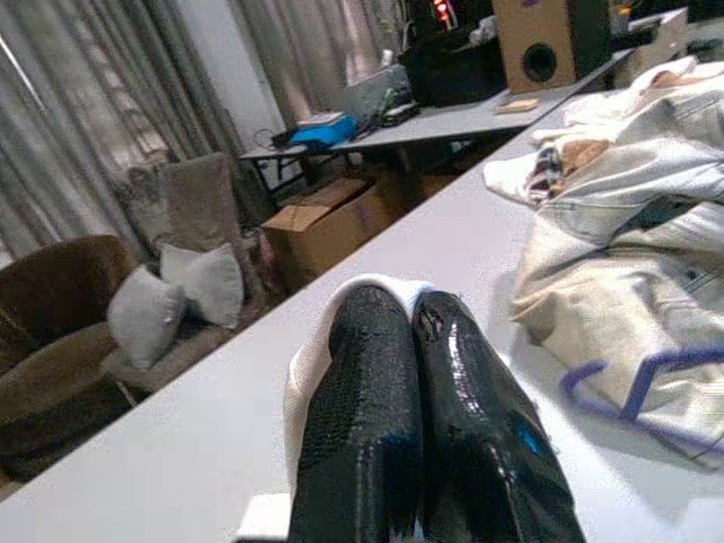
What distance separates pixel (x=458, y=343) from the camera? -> Approximately 7.2 cm.
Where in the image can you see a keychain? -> I can't find the keychain in this picture.
